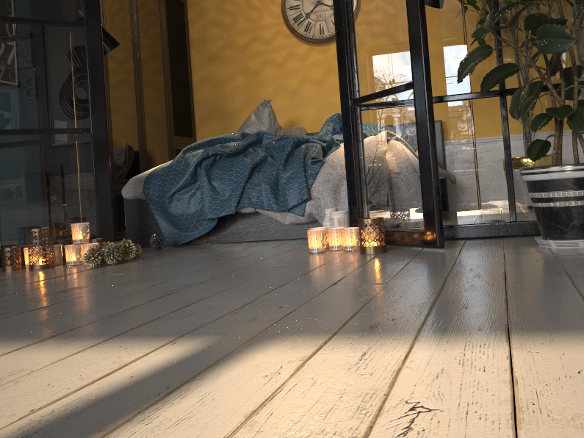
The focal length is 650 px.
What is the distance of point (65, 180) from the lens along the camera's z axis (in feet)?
10.9

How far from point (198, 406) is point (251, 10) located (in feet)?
18.0

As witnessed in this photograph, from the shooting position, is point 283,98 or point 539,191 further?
point 283,98

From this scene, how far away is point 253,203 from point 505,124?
1.41m

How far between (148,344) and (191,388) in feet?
1.12

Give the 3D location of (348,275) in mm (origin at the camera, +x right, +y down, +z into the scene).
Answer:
(176, 173, 2036)

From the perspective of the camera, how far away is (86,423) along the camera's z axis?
86 cm

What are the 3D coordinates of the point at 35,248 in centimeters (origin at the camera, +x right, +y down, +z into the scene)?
(-116, 13, 302)

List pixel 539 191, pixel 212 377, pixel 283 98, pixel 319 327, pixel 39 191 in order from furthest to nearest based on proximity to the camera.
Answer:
pixel 283 98 > pixel 39 191 > pixel 539 191 > pixel 319 327 > pixel 212 377

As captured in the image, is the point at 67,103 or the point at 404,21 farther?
the point at 67,103

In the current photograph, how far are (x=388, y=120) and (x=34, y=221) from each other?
1804 mm

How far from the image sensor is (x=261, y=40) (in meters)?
5.91

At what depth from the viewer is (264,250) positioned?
3.11 metres

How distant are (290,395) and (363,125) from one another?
2126 mm

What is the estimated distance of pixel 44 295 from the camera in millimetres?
2153

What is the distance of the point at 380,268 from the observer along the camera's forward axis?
2131mm

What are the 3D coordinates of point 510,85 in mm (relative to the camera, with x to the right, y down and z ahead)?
(963, -584, 2781)

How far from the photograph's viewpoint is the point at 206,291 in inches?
76.3

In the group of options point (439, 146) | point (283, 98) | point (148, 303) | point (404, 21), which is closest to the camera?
point (148, 303)

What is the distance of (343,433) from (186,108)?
5493mm

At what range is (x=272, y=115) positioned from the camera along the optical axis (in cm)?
502

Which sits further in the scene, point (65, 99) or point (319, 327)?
point (65, 99)

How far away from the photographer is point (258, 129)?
497 cm
